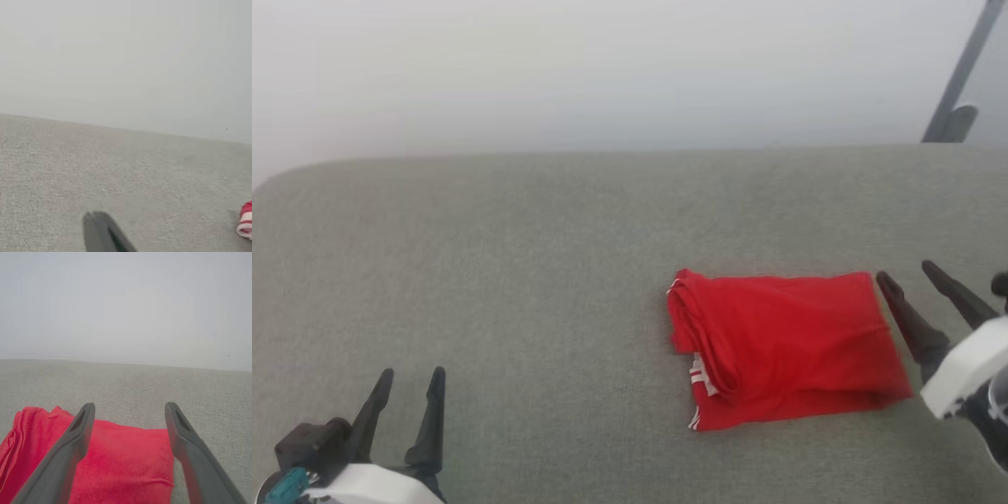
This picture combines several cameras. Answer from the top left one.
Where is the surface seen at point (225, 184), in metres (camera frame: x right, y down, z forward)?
(0.096, 0.059, 0.436)

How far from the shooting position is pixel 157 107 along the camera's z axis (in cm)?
77.3

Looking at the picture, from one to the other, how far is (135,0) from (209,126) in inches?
12.08

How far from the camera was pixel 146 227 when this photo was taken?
0.323 meters

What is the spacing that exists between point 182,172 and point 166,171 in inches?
0.76

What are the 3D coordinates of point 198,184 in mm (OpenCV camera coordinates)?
(67, 57, 417)

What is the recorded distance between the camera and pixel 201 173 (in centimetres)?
44.4

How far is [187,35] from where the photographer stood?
2.383 ft

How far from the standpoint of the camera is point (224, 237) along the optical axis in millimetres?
346

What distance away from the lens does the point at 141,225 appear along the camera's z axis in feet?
1.059

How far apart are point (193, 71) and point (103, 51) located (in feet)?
0.573

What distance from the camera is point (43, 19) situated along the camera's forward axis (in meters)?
0.611

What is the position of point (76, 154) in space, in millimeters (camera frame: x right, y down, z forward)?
(-49, 28, 403)

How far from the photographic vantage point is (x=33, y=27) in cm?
61.0

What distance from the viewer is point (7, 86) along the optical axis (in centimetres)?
63.5

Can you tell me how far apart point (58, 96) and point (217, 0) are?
0.291 meters
